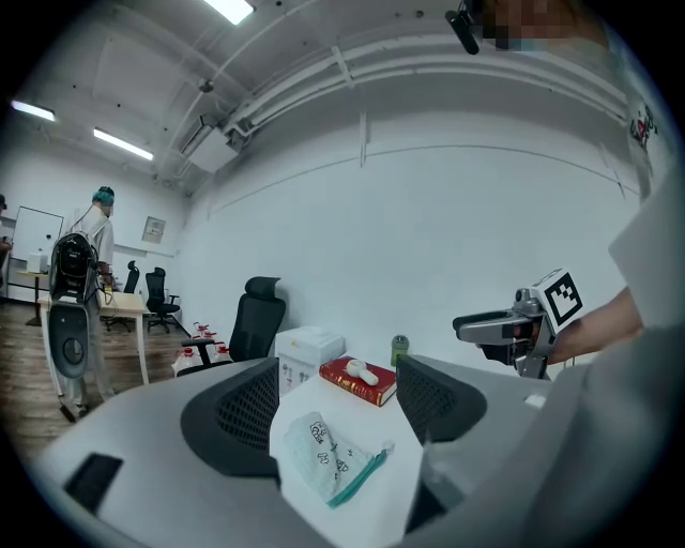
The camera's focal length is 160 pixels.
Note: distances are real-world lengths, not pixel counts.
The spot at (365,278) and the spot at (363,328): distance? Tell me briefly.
It comes to 30.6 cm.
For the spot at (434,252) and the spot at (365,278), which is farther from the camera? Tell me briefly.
The spot at (365,278) sits farther back.
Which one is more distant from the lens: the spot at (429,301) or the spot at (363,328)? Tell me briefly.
Probably the spot at (363,328).
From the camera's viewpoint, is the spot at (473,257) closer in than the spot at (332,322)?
yes
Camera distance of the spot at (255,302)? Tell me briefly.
Approximately 115.3 cm.
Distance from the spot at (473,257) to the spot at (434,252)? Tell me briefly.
roughly 22.6 cm
